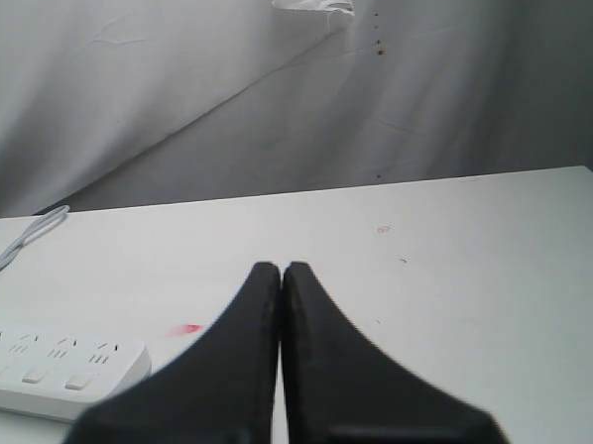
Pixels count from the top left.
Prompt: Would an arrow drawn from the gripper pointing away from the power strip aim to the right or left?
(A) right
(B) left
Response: A

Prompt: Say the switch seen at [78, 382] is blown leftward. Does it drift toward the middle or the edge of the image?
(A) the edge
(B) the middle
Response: A

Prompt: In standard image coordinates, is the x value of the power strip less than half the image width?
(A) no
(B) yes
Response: B

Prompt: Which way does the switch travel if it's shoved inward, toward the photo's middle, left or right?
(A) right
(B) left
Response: A

